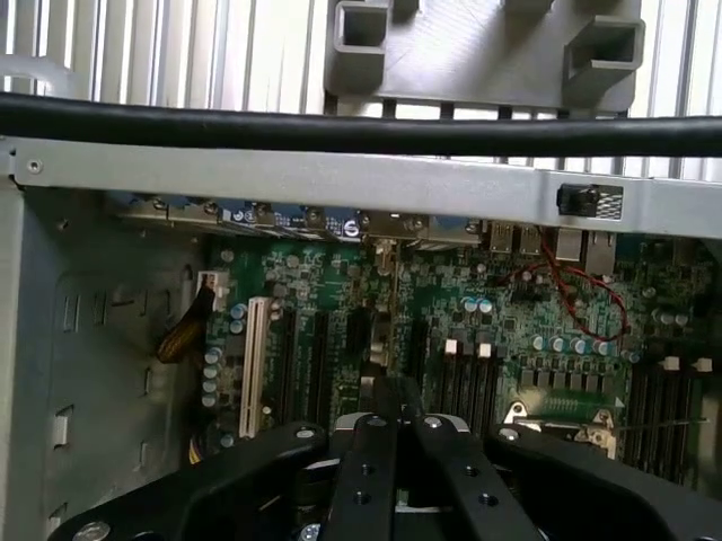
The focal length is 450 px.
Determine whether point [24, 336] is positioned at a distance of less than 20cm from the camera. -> Yep.
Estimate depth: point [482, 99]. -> 29.5cm.
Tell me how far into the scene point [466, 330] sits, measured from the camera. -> 28.1cm.
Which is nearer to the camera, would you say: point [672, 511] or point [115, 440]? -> Point [672, 511].
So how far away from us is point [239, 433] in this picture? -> 27.5cm.
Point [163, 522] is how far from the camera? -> 7.3cm.
